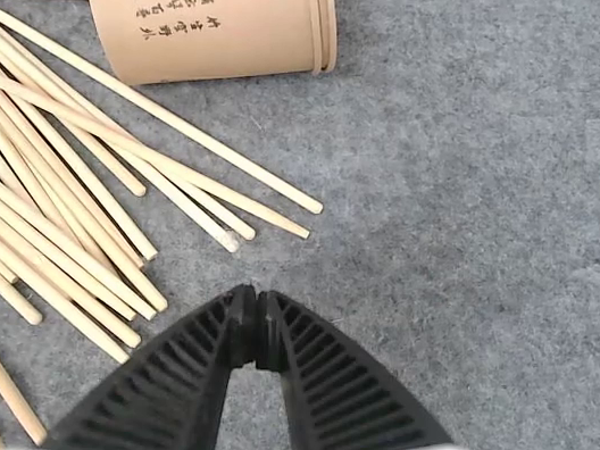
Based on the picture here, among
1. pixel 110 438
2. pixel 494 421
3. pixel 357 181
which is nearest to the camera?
pixel 110 438

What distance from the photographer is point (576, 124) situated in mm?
257

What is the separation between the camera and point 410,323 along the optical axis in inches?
8.72

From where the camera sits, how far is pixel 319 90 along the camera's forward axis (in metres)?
0.251

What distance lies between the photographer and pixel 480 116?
0.254 m

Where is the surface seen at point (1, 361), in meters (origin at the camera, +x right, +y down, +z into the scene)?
(-0.118, 0.054, 0.204)

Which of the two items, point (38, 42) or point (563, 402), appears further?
point (38, 42)

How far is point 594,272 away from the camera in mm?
235

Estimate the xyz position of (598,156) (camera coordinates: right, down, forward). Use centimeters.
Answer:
(14.6, -3.4, 25.3)

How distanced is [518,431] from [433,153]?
0.413 ft

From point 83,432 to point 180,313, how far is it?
0.137 metres

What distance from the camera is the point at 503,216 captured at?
0.239 meters

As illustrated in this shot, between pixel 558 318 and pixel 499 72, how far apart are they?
12.5cm

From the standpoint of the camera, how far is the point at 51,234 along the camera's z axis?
0.690ft

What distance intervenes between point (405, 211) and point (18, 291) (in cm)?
17.0

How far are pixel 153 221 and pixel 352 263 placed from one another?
0.090m

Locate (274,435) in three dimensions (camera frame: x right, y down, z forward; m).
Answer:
(-0.010, 0.083, 0.204)

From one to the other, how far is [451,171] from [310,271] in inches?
3.31

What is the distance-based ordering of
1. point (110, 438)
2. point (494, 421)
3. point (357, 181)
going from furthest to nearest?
point (357, 181) > point (494, 421) > point (110, 438)

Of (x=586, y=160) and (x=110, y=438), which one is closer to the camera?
(x=110, y=438)

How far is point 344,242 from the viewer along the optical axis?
0.753 ft

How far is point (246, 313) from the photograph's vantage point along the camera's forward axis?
4.79 inches

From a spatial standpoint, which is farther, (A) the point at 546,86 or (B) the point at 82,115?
(A) the point at 546,86
